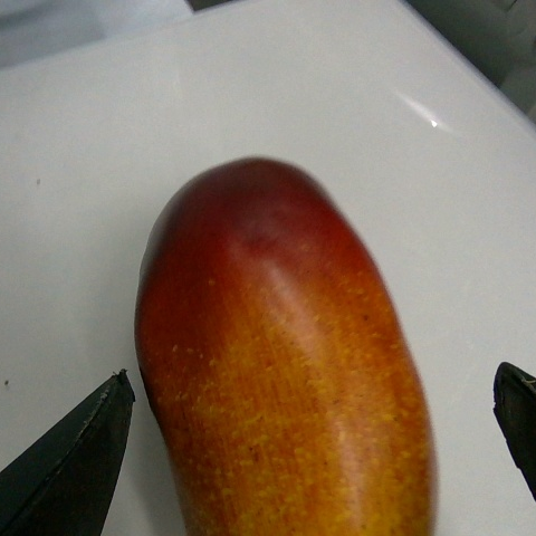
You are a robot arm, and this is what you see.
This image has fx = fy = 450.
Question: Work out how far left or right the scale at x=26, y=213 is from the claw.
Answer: About 9.9 centimeters left.

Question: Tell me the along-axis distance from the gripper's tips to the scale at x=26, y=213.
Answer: Still 8.2 centimeters.

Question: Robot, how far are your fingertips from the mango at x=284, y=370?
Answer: The mango at x=284, y=370 is 2.2 centimeters away.

